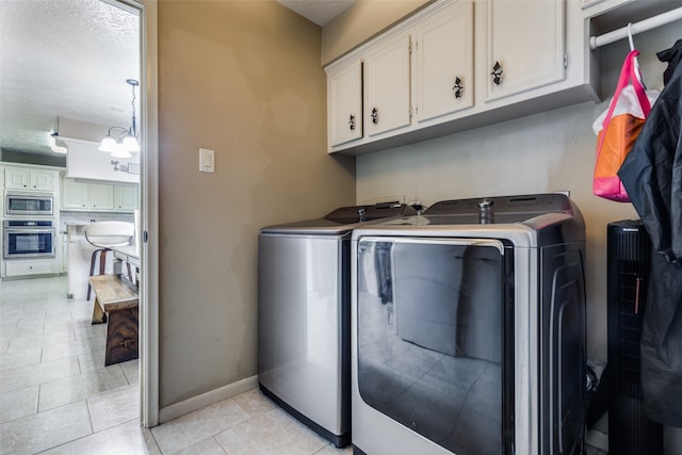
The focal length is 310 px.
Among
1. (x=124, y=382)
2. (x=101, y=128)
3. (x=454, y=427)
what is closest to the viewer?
(x=454, y=427)

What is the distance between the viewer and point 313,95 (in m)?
2.17

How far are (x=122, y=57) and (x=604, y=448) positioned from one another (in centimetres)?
406

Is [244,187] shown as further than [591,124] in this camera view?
Yes

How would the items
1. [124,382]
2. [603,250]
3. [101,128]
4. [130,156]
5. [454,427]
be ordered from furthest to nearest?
[101,128] → [130,156] → [124,382] → [603,250] → [454,427]

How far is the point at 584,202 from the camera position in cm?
138

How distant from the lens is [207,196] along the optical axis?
1.69 metres

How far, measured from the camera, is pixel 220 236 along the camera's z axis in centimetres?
173

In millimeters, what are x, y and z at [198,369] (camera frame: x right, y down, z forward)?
(-755, 752, 1644)

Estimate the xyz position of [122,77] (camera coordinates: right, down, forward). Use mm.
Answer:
(-2135, -1465, 3021)

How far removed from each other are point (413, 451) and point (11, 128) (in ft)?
21.2

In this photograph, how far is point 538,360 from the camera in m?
0.84

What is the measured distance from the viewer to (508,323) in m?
0.86

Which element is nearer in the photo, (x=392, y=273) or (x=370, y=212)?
(x=392, y=273)

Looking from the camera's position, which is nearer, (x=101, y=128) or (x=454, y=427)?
(x=454, y=427)

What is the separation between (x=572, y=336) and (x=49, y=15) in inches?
137

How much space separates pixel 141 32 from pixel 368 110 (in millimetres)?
1230

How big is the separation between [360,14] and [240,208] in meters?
1.41

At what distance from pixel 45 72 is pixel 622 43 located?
433 centimetres

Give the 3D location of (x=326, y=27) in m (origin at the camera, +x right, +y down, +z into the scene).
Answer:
(-0.10, -1.41, 2.19)

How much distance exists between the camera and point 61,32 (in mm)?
2299

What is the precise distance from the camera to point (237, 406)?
1.66 m

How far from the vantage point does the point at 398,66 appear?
174 cm
